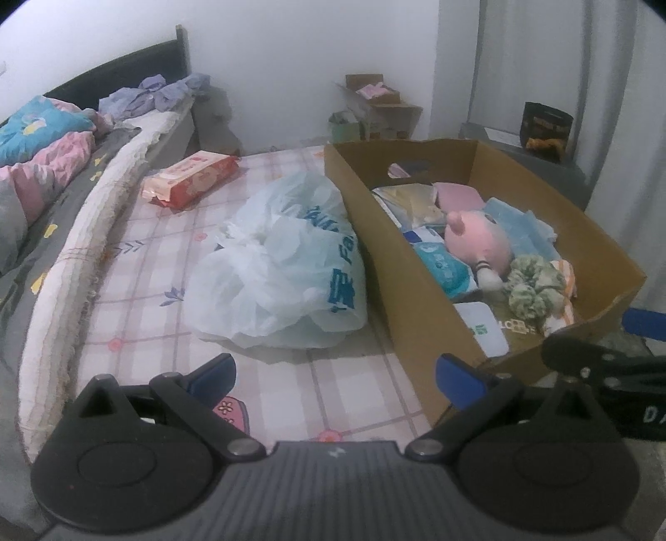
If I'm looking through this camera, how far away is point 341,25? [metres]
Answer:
Depth: 1.472 metres.
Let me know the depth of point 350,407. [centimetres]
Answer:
27.6 centimetres from the camera.
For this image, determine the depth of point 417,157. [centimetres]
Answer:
Roughly 48.5 centimetres from the viewpoint.
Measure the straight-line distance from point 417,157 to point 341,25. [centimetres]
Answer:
Straight line: 174.6 centimetres.
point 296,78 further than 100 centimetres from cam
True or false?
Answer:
True.
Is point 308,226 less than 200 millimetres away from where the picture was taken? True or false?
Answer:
False.
